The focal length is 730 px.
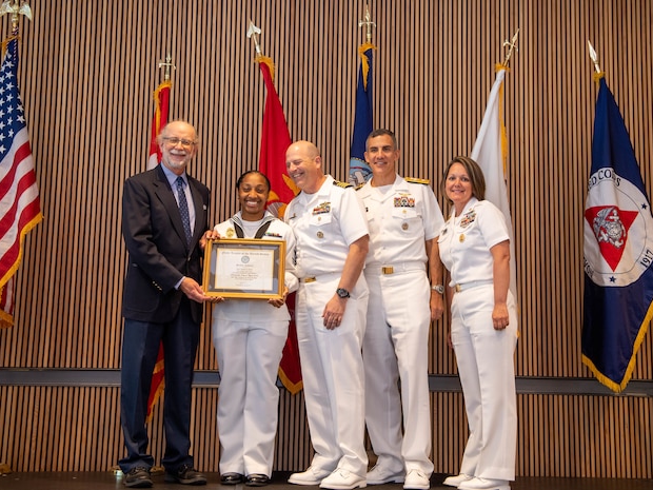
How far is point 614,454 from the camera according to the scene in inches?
188

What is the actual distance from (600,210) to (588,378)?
1.11m

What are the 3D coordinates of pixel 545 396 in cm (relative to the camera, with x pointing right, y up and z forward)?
(145, -100, 485)

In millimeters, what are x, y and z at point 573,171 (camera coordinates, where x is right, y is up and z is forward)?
(1711, 511, 5080)

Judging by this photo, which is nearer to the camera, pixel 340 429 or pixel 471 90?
pixel 340 429

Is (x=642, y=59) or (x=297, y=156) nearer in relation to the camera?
(x=297, y=156)

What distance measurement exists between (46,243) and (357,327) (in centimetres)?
234

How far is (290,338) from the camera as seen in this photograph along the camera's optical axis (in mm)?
4598

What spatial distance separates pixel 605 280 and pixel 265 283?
2.24 metres

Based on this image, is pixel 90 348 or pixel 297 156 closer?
pixel 297 156

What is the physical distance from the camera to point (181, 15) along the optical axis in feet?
17.1

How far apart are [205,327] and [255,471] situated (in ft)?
4.26

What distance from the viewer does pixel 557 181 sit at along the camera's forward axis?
199 inches

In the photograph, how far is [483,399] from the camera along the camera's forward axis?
3609mm

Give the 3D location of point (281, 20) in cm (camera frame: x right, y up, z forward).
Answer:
(-32, 161, 522)

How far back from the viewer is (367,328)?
13.4 ft

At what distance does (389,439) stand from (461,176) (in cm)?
149

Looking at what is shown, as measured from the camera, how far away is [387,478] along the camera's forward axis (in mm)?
3919

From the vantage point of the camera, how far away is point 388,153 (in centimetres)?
416

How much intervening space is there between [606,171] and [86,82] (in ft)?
11.7

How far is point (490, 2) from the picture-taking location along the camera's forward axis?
530cm
